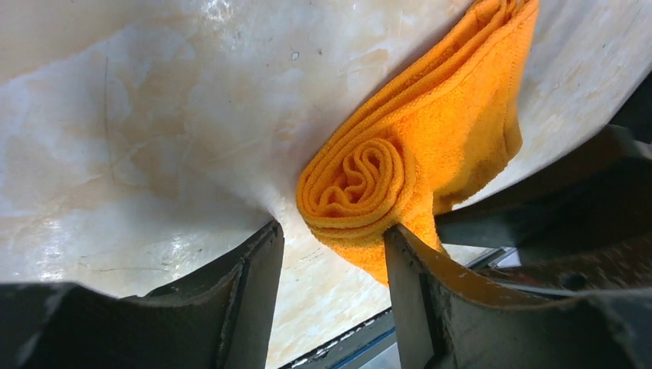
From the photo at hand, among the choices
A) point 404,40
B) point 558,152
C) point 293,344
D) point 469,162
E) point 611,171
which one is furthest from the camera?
point 558,152

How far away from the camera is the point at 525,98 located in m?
0.24

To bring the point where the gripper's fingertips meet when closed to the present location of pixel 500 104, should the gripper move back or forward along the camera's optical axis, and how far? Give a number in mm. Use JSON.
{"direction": "forward", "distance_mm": 34}

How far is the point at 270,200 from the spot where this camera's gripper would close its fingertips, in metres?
0.03

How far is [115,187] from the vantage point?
0.09m

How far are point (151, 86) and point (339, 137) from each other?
0.240 feet

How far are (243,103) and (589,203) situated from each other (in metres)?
0.17

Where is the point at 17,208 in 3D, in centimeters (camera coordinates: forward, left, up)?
(8.1, 7.8, -0.6)

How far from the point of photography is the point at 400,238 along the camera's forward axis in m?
0.12

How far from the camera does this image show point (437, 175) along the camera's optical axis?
0.610 ft

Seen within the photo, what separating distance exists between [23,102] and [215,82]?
1.65 inches

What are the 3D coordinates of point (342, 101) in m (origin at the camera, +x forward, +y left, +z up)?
(0.128, -0.004, 0.032)

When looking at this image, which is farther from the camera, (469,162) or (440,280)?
(469,162)

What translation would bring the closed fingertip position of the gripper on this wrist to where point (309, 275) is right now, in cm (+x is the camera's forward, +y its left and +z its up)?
(5.2, 1.3, -3.6)

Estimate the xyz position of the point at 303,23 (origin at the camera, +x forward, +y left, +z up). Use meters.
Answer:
(0.098, 0.008, 0.048)

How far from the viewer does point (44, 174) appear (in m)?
0.08

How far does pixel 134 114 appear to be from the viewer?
0.09 metres

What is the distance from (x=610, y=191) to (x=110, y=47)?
204mm

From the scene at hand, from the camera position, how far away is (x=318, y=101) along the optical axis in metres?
0.12

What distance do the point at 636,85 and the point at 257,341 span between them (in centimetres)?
61.8

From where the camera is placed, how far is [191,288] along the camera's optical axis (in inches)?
2.89

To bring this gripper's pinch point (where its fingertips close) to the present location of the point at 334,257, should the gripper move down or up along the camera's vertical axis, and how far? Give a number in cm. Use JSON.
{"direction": "down", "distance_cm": 2.6}

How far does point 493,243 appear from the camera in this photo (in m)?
0.22

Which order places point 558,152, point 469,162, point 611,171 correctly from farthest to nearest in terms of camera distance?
point 558,152, point 469,162, point 611,171

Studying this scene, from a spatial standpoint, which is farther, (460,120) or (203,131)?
(460,120)

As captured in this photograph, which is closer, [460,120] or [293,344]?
[460,120]

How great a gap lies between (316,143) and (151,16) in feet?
0.24
